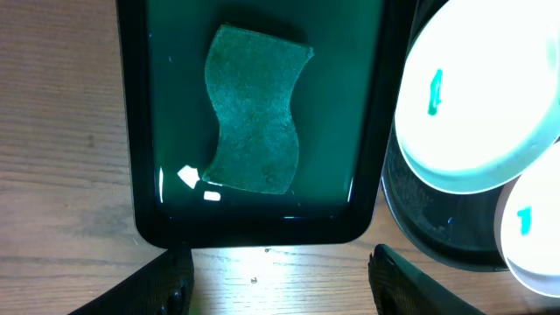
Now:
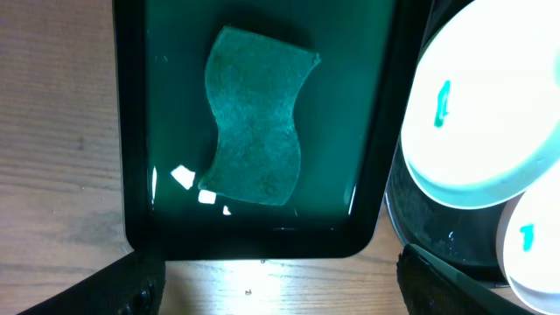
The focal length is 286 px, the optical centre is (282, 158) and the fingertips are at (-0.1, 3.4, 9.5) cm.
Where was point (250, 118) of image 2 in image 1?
[249, 111]
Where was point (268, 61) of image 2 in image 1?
[263, 57]
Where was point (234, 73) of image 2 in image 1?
[232, 70]
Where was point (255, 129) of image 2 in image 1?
[254, 121]
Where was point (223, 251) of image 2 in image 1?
[229, 241]
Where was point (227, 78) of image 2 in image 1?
[225, 74]
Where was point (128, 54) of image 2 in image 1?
[132, 55]
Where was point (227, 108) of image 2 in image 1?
[227, 102]
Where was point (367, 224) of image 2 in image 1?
[365, 211]
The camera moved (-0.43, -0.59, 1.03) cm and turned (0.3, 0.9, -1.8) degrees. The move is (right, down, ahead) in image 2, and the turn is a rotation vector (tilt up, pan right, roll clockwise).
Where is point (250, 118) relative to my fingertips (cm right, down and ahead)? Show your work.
Same point in image 1: (249, 111)
Lens distortion: small
Without the rotation = (249, 111) rotated by (-0.3, -0.9, 1.8) degrees = (246, 111)
Shift in y = 111 − 118 = -7 px, too small to triangulate
Depth ≈ 19.2 cm
Right of the camera = (x − centre x) × depth ÷ focal length = (250 − 282) × 19.2 ÷ 286 = -2.1 cm
Down from the camera = (y − centre y) × depth ÷ focal length = (118 − 158) × 19.2 ÷ 286 = -2.7 cm
From the fingertips = (right, down, depth) − fingertips = (-2.1, -2.7, 19.2) − (-0.1, 3.4, 9.5) = (-2.0, -6.1, 9.7) cm
If I closed now, would that point be between the fingertips? no
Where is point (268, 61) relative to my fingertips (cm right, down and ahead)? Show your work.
Same point in image 1: (263, 57)
Lens distortion: small
Without the rotation = (263, 57) rotated by (-0.3, -0.9, 1.8) degrees = (262, 58)
Shift in x = 262 − 268 = -6 px, too small to triangulate
Depth ≈ 17.9 cm
Right of the camera = (x − centre x) × depth ÷ focal length = (268 − 282) × 17.9 ÷ 286 = -0.9 cm
Down from the camera = (y − centre y) × depth ÷ focal length = (61 − 158) × 17.9 ÷ 286 = -6.1 cm
From the fingertips = (right, down, depth) − fingertips = (-0.9, -6.1, 17.9) − (-0.1, 3.4, 9.5) = (-0.8, -9.5, 8.4) cm
If I closed now, would that point be between the fingertips? no
